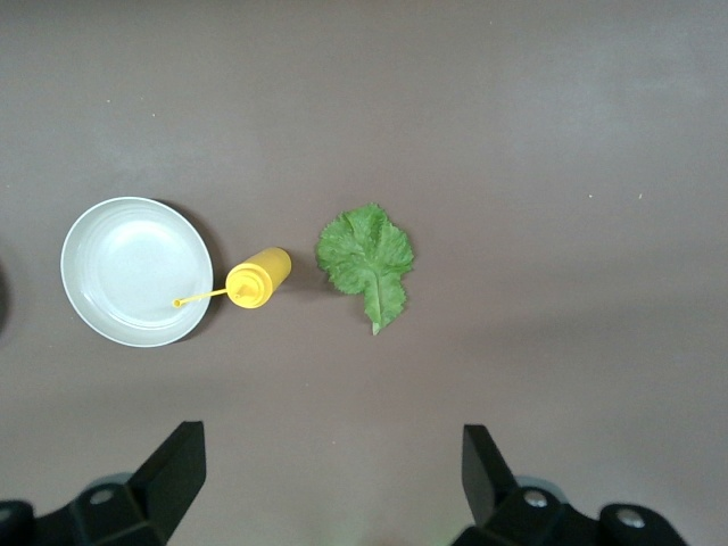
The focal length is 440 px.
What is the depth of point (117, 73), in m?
0.543
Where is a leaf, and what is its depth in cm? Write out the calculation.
Position in the image: (365, 255)
Edge pixels: (336, 218), (404, 301)
Size in the image = √((404 - 336)² + (301 - 218)²) = 107 px
Physical size ≈ 14.0 cm
Distance from the camera = focal length × physical size / size in the image = 440 × 14.0 / 107 = 57.6 cm
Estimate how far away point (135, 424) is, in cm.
63.3
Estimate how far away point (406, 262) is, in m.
0.571
